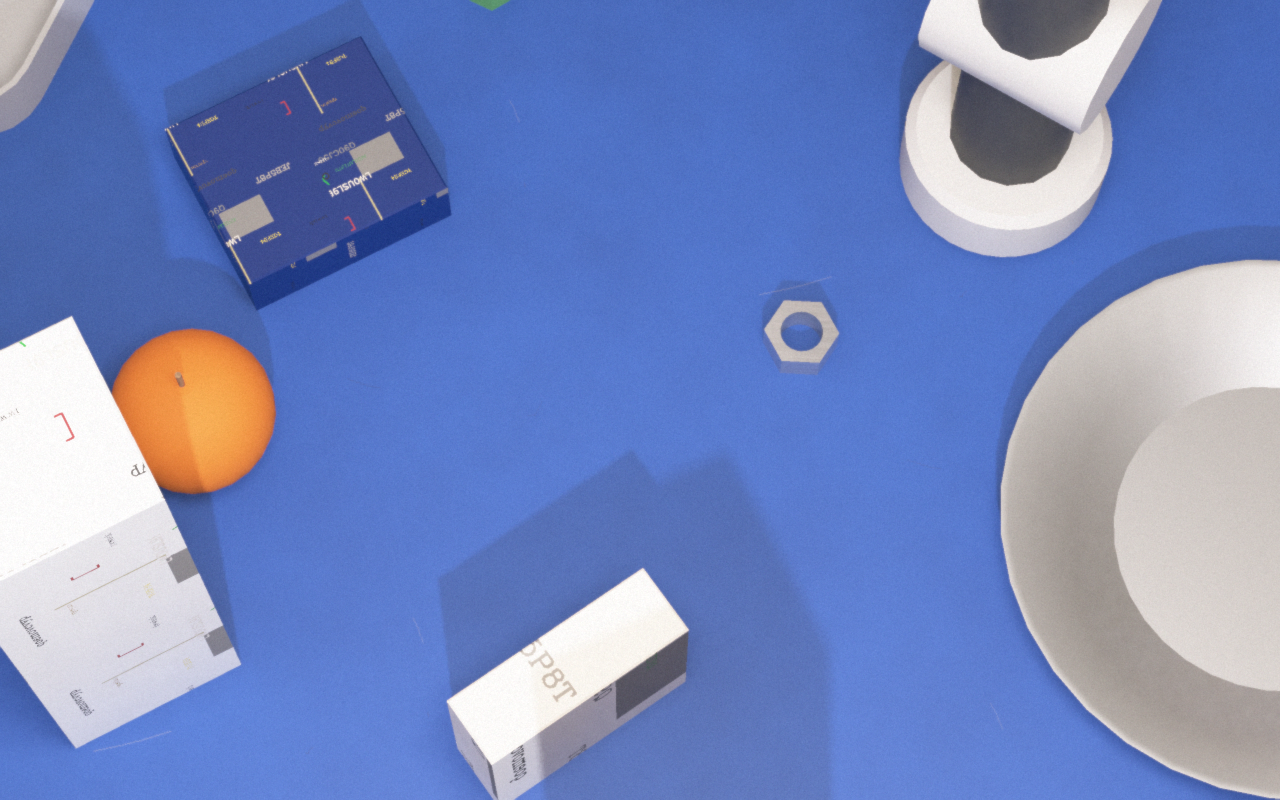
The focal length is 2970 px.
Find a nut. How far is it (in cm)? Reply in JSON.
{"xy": [806, 317], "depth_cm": 117.6}
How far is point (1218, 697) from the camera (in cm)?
112.3
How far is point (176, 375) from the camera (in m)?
1.102
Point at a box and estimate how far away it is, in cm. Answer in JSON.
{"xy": [570, 687], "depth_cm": 105.7}
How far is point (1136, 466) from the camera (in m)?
1.159
